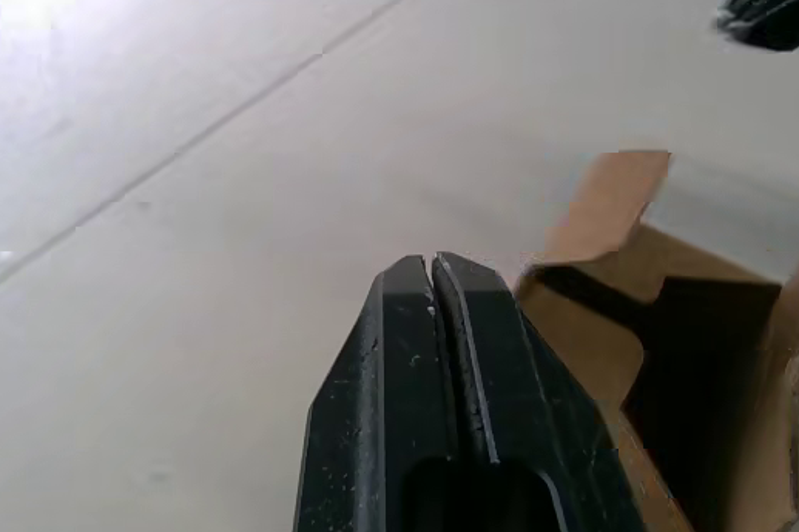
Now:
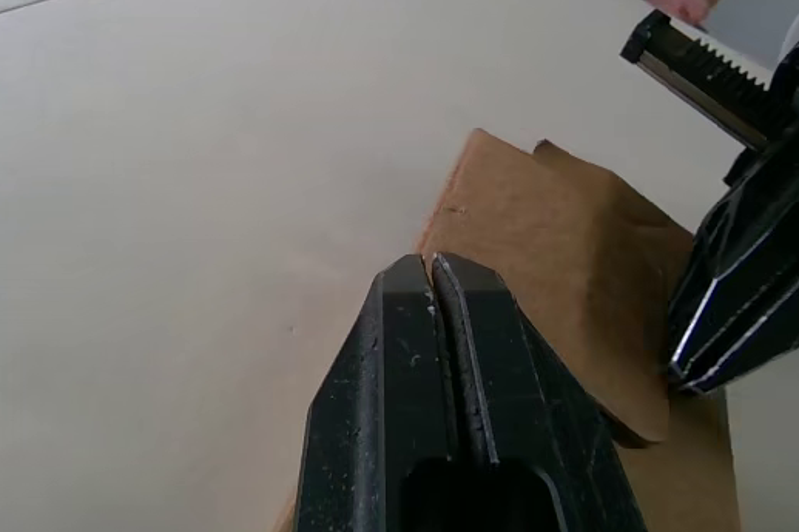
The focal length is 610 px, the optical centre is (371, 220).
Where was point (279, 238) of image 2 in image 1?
hidden
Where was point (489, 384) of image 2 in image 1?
on the gripper
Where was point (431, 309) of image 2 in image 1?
on the gripper
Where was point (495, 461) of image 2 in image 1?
on the gripper
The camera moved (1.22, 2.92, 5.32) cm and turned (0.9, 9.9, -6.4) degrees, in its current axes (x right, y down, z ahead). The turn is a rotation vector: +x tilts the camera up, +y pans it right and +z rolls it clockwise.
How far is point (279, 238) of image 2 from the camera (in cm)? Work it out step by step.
In image 1: hidden, so can't triangulate
Depth ≈ 19.0 cm
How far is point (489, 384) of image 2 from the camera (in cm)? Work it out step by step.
In image 1: it moves with the camera, so can't triangulate
Depth ≈ 6.3 cm
